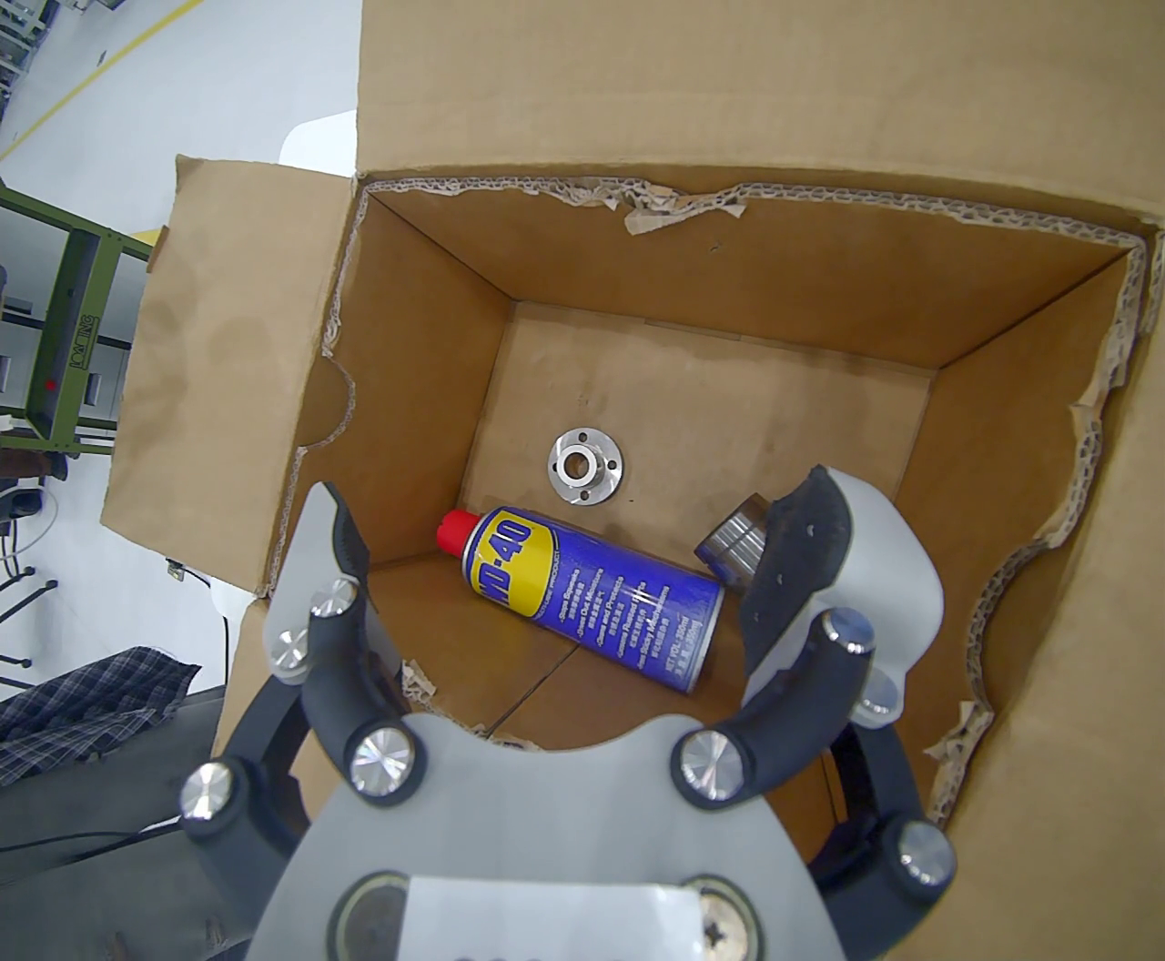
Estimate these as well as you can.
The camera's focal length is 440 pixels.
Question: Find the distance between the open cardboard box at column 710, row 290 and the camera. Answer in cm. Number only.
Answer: 22.3

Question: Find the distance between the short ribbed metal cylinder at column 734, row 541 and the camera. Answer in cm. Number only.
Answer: 24.1

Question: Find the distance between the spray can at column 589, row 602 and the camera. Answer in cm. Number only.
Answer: 25.4

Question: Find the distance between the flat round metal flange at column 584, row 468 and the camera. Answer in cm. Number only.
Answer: 32.5

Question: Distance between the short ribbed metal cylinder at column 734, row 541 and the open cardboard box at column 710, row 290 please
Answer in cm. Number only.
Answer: 13.6

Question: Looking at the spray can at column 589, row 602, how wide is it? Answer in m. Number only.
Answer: 0.062

